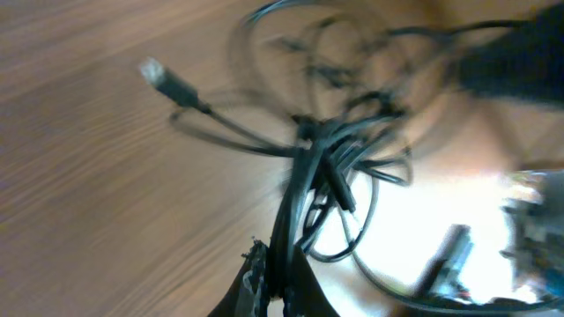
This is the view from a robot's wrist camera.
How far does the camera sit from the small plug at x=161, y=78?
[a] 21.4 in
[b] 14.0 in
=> b
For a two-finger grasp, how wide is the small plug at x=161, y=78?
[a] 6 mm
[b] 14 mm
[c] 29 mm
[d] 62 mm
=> c
